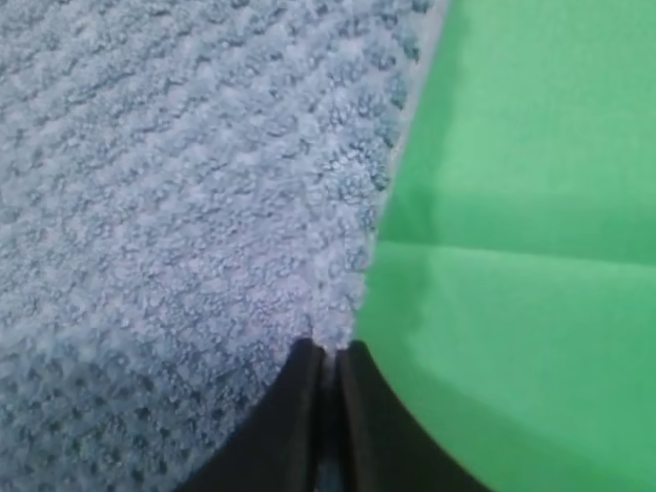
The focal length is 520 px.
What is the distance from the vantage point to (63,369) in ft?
0.441

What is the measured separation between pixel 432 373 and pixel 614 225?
0.054m

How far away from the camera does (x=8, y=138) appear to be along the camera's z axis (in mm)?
134

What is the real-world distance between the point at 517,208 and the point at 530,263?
1.3 cm

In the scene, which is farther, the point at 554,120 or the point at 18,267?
the point at 18,267

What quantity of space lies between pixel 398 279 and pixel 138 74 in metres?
0.081

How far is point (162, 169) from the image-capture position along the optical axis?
12.8 centimetres

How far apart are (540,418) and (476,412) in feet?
0.049

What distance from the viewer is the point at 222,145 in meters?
0.125

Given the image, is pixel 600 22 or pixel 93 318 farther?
pixel 93 318

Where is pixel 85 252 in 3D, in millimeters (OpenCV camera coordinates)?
(-61, 2, 133)

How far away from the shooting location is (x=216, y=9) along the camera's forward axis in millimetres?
123

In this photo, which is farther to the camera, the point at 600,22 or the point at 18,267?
the point at 18,267

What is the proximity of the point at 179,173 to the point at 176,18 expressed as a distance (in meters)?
0.037

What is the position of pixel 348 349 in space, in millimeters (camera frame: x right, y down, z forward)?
(4, 22, 113)

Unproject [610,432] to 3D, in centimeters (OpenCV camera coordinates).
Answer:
(6.7, 4.4, 12.6)

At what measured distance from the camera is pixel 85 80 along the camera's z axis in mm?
130

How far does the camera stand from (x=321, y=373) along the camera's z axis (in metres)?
0.106

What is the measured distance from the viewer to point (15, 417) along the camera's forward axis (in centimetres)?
13.8

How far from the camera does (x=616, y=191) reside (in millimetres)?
117

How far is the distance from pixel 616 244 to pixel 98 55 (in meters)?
0.131
